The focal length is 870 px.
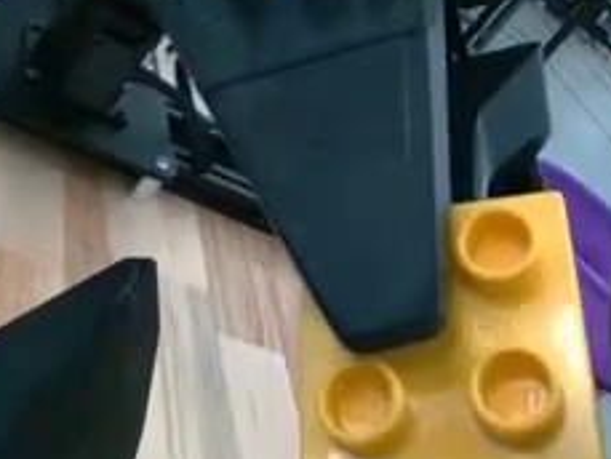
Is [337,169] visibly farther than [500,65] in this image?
No

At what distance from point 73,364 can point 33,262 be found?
1.123ft

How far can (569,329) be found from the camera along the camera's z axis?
0.091m

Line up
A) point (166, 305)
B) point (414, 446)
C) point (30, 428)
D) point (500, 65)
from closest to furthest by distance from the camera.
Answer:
point (30, 428) < point (414, 446) < point (500, 65) < point (166, 305)

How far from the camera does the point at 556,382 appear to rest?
88mm

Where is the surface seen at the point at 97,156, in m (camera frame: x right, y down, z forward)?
(-0.116, -0.042, 0.483)

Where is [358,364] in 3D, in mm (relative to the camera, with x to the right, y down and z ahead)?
(6, 14, 96)

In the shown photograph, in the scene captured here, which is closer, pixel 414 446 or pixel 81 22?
pixel 414 446

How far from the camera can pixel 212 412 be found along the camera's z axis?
1.352 feet

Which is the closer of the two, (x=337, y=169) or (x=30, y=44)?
(x=337, y=169)

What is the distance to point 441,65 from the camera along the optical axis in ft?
0.345

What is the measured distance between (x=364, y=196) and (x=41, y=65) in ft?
1.340

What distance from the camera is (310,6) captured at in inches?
4.28

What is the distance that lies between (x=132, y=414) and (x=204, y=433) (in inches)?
12.25

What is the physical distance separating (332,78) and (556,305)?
0.036 m

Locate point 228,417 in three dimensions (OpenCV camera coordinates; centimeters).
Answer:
(-3.6, 8.7, 41.6)

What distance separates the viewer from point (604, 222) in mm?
601

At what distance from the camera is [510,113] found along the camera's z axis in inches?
6.05

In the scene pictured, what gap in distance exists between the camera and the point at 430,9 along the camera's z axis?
0.105m

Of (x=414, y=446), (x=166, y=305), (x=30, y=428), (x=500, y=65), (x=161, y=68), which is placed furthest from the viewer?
(x=161, y=68)

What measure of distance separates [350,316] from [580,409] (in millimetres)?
25

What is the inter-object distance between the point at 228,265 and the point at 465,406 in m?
0.421

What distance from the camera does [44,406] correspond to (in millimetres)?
74
